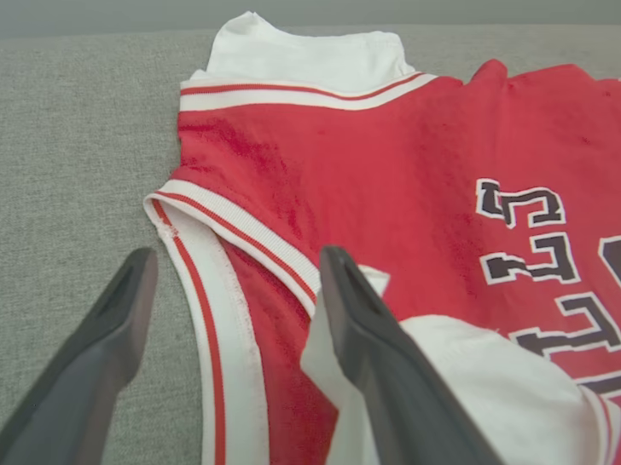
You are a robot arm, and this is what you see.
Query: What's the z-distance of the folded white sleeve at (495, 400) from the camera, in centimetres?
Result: About 15.2 centimetres
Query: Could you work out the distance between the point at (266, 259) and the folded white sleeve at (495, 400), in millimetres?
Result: About 92 millimetres
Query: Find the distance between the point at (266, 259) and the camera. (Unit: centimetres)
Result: About 17.1 centimetres
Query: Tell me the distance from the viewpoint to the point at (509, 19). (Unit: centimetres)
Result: About 67.3 centimetres
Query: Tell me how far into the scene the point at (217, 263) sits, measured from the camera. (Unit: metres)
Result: About 0.171 metres
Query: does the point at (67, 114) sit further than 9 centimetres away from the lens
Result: Yes
